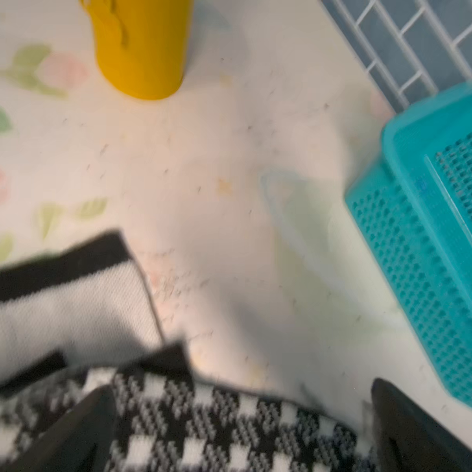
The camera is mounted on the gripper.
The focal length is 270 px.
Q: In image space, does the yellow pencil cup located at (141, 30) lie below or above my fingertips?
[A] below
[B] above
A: B
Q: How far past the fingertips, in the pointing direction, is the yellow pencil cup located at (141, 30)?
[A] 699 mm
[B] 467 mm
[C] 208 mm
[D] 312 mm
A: C
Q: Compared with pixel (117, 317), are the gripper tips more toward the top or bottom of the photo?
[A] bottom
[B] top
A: A
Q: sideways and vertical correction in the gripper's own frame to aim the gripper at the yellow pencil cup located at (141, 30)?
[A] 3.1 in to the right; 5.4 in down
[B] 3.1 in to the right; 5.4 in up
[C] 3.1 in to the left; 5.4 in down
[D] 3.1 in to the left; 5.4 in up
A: D
